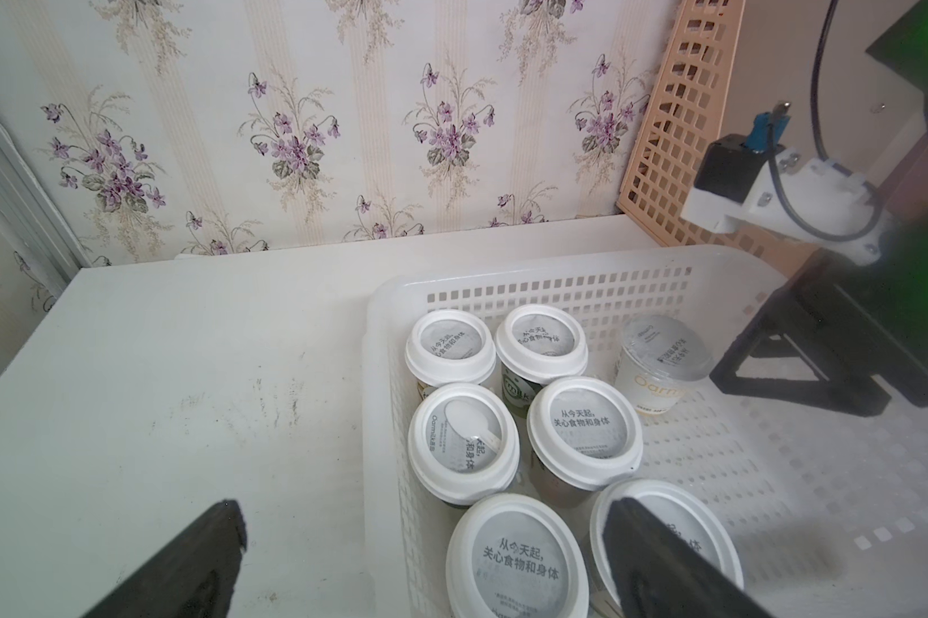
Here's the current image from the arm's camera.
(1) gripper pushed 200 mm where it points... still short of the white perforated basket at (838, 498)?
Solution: nope
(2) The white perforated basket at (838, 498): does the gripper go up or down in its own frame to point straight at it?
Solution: down
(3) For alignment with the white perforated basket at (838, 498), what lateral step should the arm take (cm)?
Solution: right 29.4 cm
